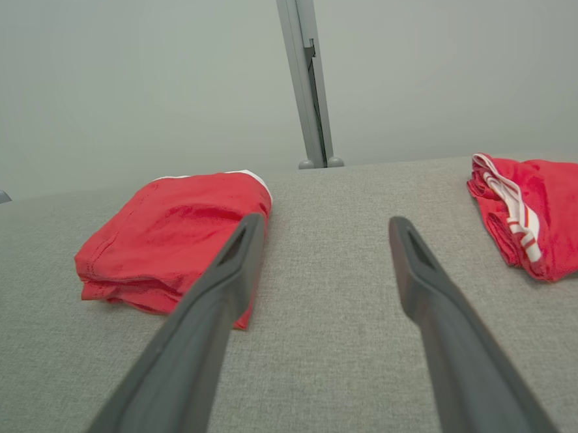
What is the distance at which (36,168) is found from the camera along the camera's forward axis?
37.21 inches

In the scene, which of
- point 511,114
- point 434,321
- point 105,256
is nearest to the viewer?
point 434,321

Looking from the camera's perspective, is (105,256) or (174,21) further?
(174,21)

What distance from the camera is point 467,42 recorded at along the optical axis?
536 millimetres

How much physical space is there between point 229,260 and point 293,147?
67.1cm

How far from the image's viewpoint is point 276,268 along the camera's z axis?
0.289 meters

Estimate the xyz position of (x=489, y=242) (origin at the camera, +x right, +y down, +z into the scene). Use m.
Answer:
(0.176, 0.023, 0.260)

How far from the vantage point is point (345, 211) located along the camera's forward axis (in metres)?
0.341

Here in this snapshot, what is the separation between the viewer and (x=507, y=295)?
8.54 inches

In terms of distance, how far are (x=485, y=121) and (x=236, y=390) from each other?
26.28 inches

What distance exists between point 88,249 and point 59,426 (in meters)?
0.125

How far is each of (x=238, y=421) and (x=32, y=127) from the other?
97.2 cm

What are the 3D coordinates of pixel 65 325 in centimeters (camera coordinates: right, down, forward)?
(-18.9, 9.2, 29.4)

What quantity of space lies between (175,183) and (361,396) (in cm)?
27.0

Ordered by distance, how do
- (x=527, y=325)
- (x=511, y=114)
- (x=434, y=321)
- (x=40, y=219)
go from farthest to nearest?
(x=511, y=114)
(x=40, y=219)
(x=527, y=325)
(x=434, y=321)

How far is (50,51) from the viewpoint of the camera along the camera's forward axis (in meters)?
0.727

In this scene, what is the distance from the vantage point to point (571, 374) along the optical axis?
0.168 m

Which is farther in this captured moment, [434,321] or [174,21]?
[174,21]

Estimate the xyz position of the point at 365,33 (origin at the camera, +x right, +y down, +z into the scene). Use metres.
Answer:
(0.143, -0.345, 0.571)

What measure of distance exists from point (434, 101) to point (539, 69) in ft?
0.651

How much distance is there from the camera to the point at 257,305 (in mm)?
261

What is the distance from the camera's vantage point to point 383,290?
0.244 m

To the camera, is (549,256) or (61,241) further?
(61,241)
